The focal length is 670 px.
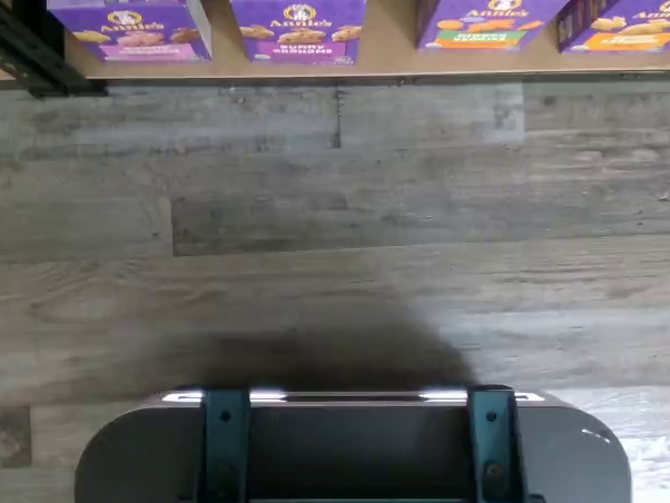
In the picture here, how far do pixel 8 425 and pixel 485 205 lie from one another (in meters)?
0.73

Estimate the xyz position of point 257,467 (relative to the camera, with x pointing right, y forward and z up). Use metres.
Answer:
(-0.069, 0.601, -0.194)

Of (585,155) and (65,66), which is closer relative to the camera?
(65,66)

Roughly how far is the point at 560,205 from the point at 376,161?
0.27 metres

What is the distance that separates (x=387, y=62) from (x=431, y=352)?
39.8 centimetres

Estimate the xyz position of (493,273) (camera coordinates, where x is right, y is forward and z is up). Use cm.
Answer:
(22.5, 94.7, -3.1)

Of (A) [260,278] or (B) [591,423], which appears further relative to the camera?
(A) [260,278]

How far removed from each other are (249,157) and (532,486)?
1.861ft

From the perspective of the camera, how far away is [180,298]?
3.071 feet

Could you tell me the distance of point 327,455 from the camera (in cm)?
60.3

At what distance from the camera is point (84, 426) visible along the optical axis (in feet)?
3.03

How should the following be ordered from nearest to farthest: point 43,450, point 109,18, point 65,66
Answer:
point 109,18, point 65,66, point 43,450

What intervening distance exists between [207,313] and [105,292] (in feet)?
0.47

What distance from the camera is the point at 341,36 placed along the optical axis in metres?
0.78

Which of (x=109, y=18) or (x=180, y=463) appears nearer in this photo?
(x=180, y=463)

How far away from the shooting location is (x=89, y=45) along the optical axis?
2.600 feet

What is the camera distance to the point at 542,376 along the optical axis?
0.94m

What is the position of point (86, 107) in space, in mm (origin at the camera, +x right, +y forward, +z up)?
(-346, 947, 200)

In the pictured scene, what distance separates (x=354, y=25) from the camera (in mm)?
752

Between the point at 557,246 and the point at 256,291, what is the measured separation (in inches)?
16.94

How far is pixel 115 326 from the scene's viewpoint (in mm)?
933

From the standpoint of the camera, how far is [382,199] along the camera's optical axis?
94.9cm

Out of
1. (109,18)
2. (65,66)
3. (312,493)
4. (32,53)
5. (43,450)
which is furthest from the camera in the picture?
(43,450)
